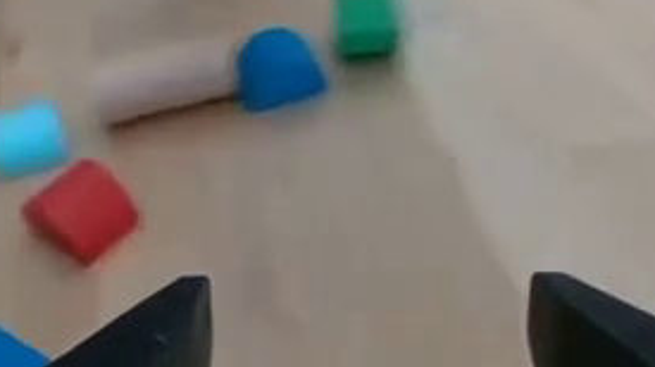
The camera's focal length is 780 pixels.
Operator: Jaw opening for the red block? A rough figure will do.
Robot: Around 3 cm.
